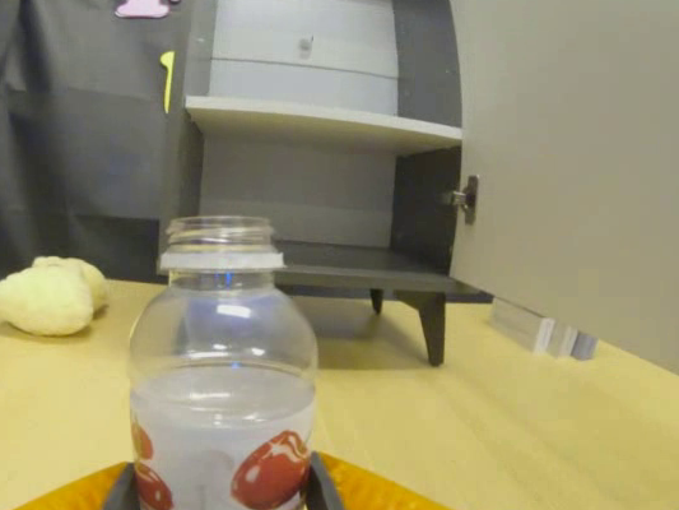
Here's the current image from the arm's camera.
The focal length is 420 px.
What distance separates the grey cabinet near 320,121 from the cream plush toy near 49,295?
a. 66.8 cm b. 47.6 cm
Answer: b. 47.6 cm
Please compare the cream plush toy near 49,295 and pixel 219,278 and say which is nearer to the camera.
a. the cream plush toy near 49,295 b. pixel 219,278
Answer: b. pixel 219,278
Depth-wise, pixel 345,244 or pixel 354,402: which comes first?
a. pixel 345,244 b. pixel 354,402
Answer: b. pixel 354,402
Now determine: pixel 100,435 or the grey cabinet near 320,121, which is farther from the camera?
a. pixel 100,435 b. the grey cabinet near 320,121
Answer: b. the grey cabinet near 320,121
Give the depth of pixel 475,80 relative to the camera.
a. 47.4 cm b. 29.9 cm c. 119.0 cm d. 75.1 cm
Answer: a. 47.4 cm
